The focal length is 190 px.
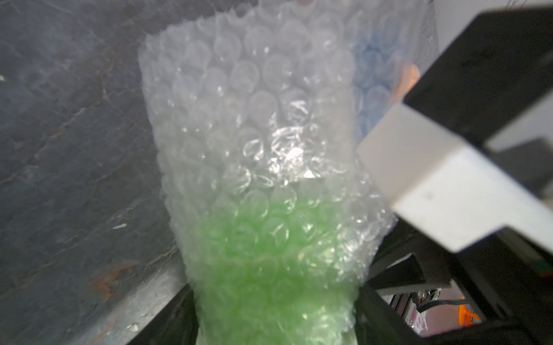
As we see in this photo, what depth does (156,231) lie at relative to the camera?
108 mm

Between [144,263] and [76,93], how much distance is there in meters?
0.08

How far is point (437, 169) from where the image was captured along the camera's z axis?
5.4cm

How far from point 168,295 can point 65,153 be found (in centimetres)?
8.5

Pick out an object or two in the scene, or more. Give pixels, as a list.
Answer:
- green wrap [269,253]

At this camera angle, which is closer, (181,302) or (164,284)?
(181,302)

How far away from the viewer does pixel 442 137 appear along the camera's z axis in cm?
5.6

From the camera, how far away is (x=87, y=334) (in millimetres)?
91

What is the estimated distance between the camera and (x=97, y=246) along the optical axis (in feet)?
0.31

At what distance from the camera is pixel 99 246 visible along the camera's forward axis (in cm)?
9.4

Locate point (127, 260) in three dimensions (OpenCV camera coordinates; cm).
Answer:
(-7.6, 4.2, 10.0)

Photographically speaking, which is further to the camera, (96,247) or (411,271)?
(411,271)

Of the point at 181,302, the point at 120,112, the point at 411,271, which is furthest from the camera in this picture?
the point at 411,271

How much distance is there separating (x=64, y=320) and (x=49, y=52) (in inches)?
4.38

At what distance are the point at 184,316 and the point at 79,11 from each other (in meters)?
0.14

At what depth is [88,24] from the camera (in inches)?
3.56

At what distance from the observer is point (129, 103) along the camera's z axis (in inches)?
3.92

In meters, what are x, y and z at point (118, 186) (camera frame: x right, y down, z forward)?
(-0.079, 0.006, 0.098)
